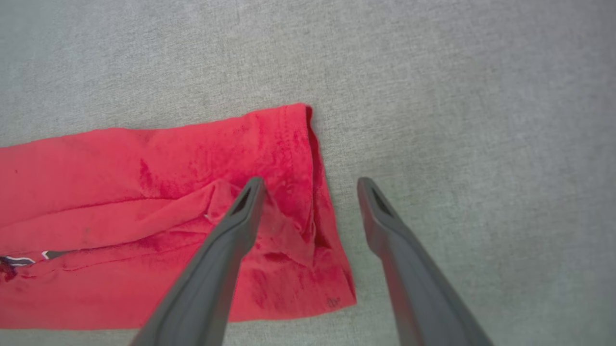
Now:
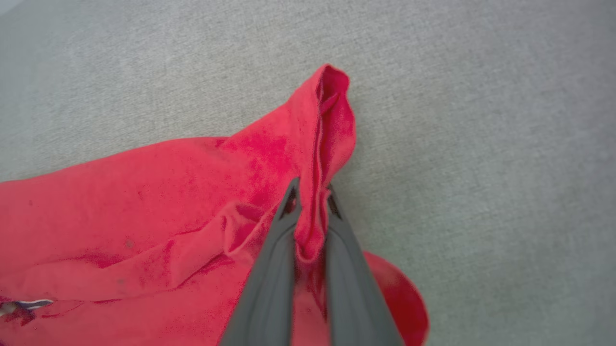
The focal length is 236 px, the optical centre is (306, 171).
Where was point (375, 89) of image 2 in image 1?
[472, 58]
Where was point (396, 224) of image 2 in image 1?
[483, 200]
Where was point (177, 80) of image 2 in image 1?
[251, 31]
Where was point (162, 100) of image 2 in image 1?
[235, 52]
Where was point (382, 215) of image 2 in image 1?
[469, 189]
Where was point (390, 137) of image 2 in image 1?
[485, 111]
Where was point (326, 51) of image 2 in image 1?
[421, 13]
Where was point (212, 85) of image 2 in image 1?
[292, 39]
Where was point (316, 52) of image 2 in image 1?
[410, 13]
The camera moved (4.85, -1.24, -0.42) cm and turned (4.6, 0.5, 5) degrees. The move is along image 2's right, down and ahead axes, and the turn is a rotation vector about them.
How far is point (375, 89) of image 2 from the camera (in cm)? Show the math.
Same point in image 1: (472, 58)
Lens distortion: small
Without the rotation = (472, 58) rotated by (-4.6, -0.5, -5) degrees = (454, 68)
Parallax in x = 454 - 375 = 79 px
Pixels from centre = 454 - 306 = 148 px
Depth = (focal length * move right - pixels from centre * move ahead) / parallax = (236 * 4.85 - 148 * (-0.42)) / 79 = (1144.6 - (-62.16)) / 79 = 1206.76 / 79 = 15.3 cm
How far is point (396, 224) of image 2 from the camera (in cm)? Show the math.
Same point in image 1: (483, 200)
Lens distortion: small
Without the rotation = (483, 200) rotated by (-4.6, -0.5, -5) degrees = (484, 204)
Parallax in x = 484 - 396 = 88 px
Pixels from centre = 484 - 306 = 178 px
Depth = (focal length * move right - pixels from centre * move ahead) / parallax = (236 * 4.85 - 178 * (-0.42)) / 88 = (1144.6 - (-74.76)) / 88 = 1219.36 / 88 = 13.9 cm
